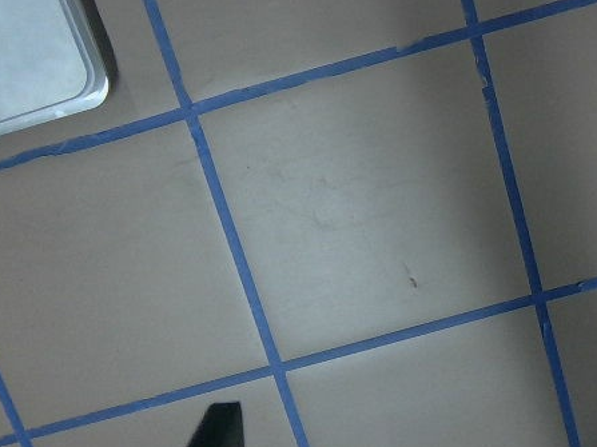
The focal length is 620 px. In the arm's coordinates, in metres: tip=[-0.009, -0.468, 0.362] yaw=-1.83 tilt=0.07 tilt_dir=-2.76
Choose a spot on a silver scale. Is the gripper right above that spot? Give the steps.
Silver scale: at (30, 48)
Spot straight below the gripper: (379, 186)
Gap right in the image ≈ -0.259 m
Gap up in the image ≈ 0.119 m
Image right, in the arm's axes = (cos(yaw), sin(yaw)) = (cos(-1.83), sin(-1.83)) = (-0.256, -0.967)
Image up, in the arm's axes = (-sin(yaw), cos(yaw)) = (0.967, -0.256)
Move = gap right · image right + gap up · image up = -0.259 · (-0.256, -0.967) + 0.119 · (0.967, -0.256) = (0.181, 0.220) m
New position = tip + move = (-0.009, -0.468) + (0.181, 0.220) = (0.172, -0.248) m
Distance to move = √(0.181² + 0.220²) = 0.285 m
Lined up (within 0.02 m)? 0.285 ≥ 0.02, so no
